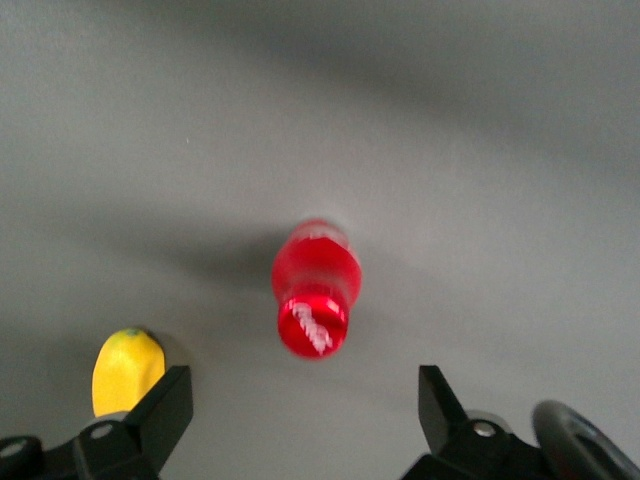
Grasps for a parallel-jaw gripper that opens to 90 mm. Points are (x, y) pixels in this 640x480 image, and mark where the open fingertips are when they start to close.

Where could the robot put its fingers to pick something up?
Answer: [[258, 285], [369, 285]]

